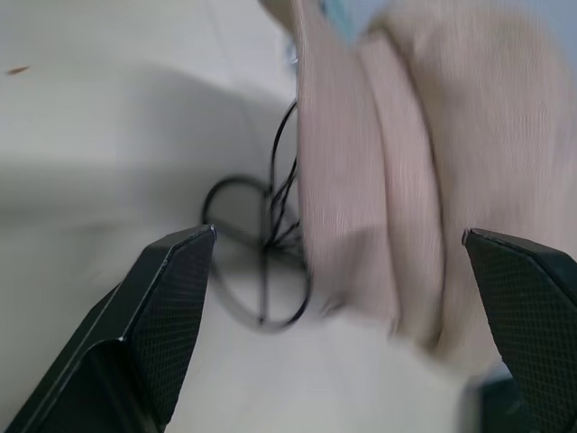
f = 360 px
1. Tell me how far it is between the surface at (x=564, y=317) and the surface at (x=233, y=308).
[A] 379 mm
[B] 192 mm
B
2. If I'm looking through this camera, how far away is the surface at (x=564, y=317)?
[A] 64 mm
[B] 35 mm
A
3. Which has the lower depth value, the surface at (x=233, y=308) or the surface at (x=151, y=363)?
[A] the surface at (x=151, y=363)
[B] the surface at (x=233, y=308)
A
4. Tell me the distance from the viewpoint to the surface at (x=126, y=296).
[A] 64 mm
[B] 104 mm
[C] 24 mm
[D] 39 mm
A
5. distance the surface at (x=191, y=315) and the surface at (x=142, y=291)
22 mm
